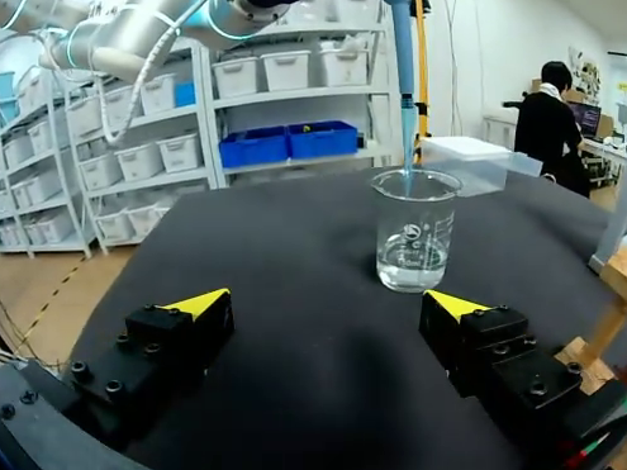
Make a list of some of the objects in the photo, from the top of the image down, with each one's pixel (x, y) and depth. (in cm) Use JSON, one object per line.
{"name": "white storage bin", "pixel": [341, 67], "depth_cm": 147.3}
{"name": "white storage bin", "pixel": [284, 70], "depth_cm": 144.4}
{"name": "white storage bin", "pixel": [233, 77], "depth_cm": 143.3}
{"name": "white storage bin", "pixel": [158, 94], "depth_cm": 136.5}
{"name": "blue plastic bin", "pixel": [185, 94], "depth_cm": 141.9}
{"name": "blue plastic bin", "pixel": [319, 139], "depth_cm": 155.7}
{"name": "blue plastic bin", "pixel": [259, 145], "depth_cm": 150.2}
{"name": "white storage bin", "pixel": [181, 153], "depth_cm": 154.1}
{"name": "white storage bin", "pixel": [145, 161], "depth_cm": 146.3}
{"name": "clear glass beaker", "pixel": [416, 217], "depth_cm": 16.5}
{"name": "white storage bin", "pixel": [117, 227], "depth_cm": 152.8}

